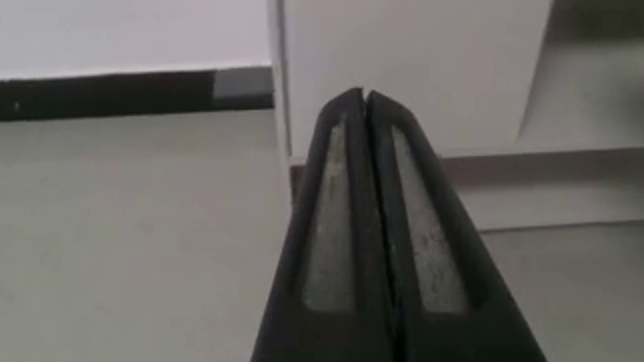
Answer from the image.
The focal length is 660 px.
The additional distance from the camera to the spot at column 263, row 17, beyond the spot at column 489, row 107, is 18.4 centimetres.
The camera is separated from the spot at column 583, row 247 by 71.2 centimetres.
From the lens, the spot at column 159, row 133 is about 82.0 centimetres away.
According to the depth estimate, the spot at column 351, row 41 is 53.3 centimetres from the camera.
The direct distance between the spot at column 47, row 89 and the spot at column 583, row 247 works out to 65.6 centimetres.
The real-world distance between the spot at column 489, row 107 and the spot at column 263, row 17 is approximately 31.6 centimetres.
